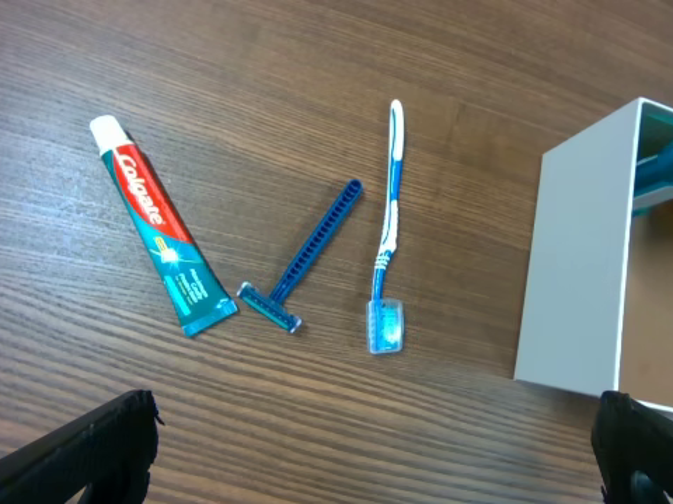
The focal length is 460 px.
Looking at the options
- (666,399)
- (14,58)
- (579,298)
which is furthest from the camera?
(666,399)

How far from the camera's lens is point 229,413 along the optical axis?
292mm

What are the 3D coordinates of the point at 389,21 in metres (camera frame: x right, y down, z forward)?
(0.042, -0.184, 0.360)

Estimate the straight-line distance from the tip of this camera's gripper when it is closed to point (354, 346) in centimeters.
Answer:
21.9

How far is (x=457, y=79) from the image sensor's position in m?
0.362

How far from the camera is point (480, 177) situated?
0.350m

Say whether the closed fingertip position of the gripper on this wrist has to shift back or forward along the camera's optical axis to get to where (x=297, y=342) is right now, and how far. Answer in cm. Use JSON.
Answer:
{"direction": "forward", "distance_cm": 21.1}

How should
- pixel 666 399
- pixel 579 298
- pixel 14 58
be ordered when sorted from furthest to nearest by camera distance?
pixel 666 399
pixel 14 58
pixel 579 298

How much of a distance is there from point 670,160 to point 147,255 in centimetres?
32.6

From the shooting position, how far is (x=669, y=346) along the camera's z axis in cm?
35.2

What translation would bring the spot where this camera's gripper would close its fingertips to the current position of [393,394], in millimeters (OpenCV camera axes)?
(32, 64, 215)

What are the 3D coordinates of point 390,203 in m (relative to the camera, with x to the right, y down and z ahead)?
(0.039, -0.035, 0.325)

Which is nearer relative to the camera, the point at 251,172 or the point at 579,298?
the point at 579,298

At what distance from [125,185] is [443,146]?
0.734ft

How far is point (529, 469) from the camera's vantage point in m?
0.316

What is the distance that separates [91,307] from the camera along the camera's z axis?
0.949 ft

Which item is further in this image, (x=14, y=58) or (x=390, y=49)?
(x=390, y=49)

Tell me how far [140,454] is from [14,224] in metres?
0.257

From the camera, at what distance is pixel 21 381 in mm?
277

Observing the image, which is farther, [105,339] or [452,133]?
[452,133]

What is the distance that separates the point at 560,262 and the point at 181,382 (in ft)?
0.860

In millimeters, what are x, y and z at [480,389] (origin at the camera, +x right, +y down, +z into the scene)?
(104, 100, 320)

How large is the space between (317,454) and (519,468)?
0.147m

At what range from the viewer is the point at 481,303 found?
0.332 metres

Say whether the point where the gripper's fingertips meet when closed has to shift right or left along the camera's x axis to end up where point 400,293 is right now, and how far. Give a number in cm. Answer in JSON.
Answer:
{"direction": "right", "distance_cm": 3.8}

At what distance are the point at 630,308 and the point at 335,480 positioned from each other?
0.268m

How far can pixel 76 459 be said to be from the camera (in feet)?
0.245
